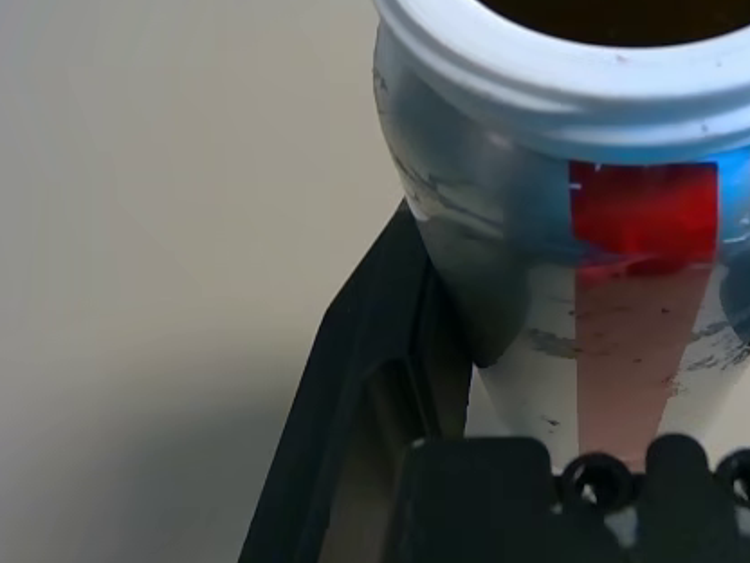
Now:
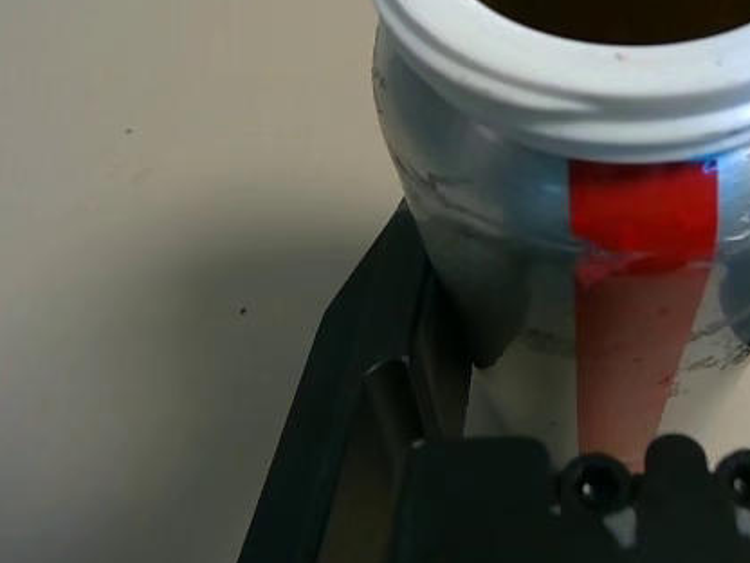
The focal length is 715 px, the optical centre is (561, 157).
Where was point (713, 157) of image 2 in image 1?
moved
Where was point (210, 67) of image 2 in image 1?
[150, 416]
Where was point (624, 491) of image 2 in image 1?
on the gripper
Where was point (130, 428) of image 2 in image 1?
out of view
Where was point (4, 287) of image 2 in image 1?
out of view
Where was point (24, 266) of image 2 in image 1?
out of view
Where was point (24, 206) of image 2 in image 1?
out of view
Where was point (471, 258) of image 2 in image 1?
on the gripper
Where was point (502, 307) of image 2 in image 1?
on the gripper
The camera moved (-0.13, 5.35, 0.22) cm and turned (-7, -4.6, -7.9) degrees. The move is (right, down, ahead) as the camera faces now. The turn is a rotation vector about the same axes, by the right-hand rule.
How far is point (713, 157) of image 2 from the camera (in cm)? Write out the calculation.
In image 1: it moved, so can't triangulate
Depth by eye ≈ 6.0 cm
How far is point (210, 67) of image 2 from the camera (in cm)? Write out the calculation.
In image 1: (150, 416)
Lens distortion: small
Without the rotation = (150, 416) rotated by (7, 4.6, 7.9) degrees = (211, 262)
Parallax in y = 262 − 67 = 195 px
Pixels from centre = 262 − 157 = 105 px
Depth = (focal length × move down − pixels from centre × move ahead) ÷ parallax = (715 × 5.35 − 105 × 0.22) ÷ 195 = (3825.25 − 23.1) ÷ 195 = 3802.15 ÷ 195 = 19.5 cm
